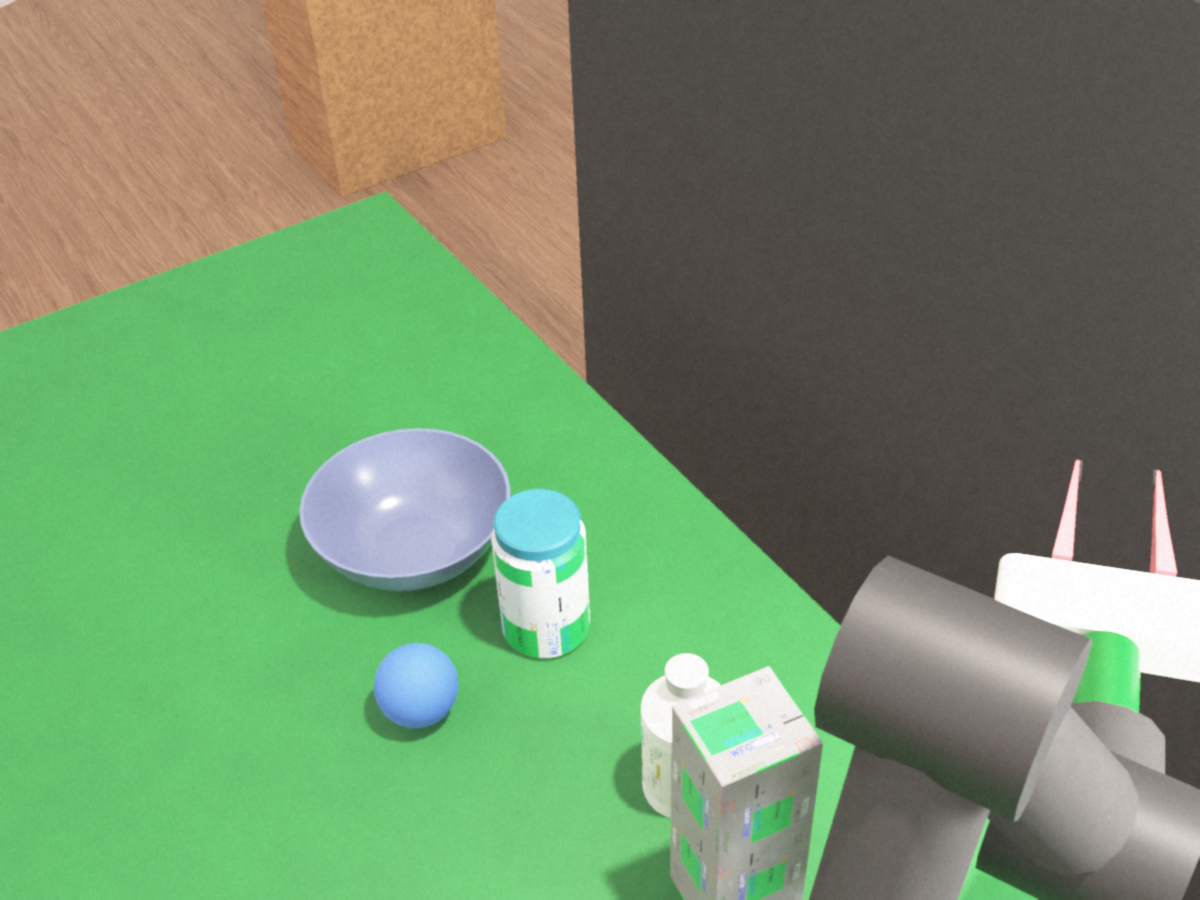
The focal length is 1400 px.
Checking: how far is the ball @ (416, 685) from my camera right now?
around 108.7 centimeters
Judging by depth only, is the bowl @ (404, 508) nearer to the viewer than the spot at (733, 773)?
no
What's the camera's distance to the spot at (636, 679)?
around 115.9 centimeters
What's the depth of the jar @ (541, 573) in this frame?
around 109.9 centimeters
